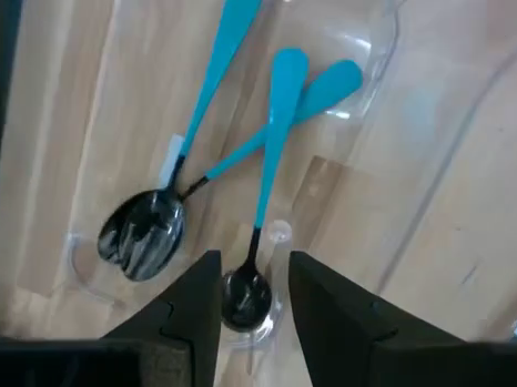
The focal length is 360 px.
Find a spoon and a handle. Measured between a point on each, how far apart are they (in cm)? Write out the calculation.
Spoon: at (246, 287), depth ≈ 21.4 cm
Handle: at (291, 59), depth ≈ 18.2 cm
Offset across the image ≈ 12.5 cm
Depth offset = 21.4 - 18.2 = 3.2 cm
Straight-line distance = √(offset across the image² + depth offset²) = √(12.5² + 3.2²) = 12.9 cm
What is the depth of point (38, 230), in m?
0.237
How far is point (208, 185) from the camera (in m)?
0.213
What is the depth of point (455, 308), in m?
0.211
